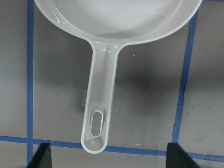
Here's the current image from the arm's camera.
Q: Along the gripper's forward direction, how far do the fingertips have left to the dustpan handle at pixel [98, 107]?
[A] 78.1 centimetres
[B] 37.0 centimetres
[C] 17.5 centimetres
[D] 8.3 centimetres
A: D
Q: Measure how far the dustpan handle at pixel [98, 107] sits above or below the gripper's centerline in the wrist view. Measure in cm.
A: up 1.1 centimetres
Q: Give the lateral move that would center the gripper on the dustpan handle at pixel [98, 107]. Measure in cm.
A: left 0.9 centimetres
